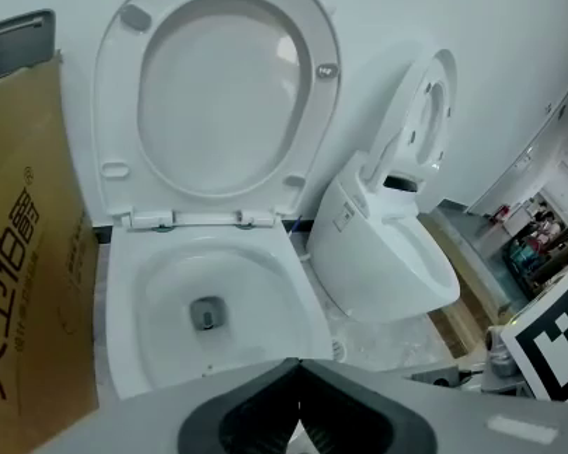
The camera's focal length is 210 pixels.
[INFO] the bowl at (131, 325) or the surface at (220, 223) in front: The bowl at (131, 325)
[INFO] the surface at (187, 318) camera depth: 43.4 centimeters
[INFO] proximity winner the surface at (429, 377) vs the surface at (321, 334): The surface at (429, 377)
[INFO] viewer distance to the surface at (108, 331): 22.1 centimeters
